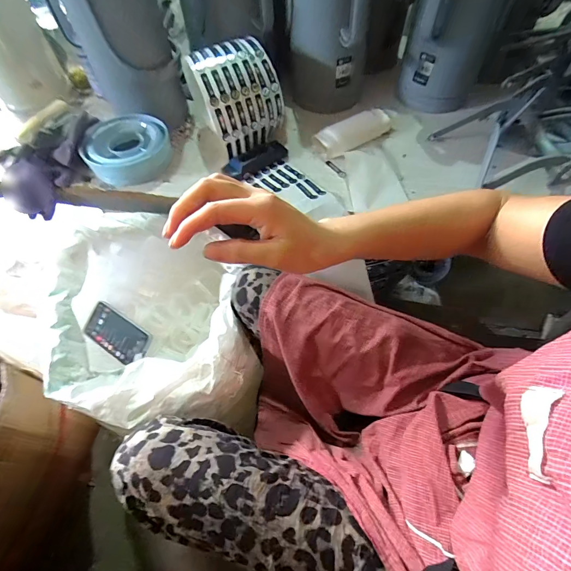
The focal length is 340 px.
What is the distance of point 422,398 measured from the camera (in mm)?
487

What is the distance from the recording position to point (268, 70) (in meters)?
0.58

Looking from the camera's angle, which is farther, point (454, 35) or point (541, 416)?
point (454, 35)

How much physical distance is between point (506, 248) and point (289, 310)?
29.1 centimetres

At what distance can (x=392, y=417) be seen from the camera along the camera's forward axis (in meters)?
0.49

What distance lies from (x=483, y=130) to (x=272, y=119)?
1.364 feet

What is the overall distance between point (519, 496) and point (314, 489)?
266 mm

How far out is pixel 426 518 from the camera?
39.0cm

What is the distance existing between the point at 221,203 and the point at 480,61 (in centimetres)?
75.4

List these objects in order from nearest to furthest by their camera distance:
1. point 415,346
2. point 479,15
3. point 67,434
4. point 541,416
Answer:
point 541,416, point 415,346, point 479,15, point 67,434

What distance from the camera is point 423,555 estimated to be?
15.02 inches

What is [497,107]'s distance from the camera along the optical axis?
0.64m

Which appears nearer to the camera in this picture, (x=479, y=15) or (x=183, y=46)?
(x=479, y=15)

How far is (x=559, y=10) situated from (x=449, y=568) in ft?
3.21

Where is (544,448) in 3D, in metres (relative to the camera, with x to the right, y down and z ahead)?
(0.164, 0.103, 0.214)

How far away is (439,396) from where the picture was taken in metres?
0.45

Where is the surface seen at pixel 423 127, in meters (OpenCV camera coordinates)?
(0.282, -0.323, 0.693)

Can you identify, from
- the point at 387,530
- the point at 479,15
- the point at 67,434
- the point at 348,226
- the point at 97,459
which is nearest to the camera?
the point at 348,226

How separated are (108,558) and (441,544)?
712 mm

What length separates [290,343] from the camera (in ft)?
1.72

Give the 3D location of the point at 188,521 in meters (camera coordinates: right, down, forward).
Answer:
(-0.112, 0.270, 0.389)

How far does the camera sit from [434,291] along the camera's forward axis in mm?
1128

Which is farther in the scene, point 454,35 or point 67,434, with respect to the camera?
point 67,434
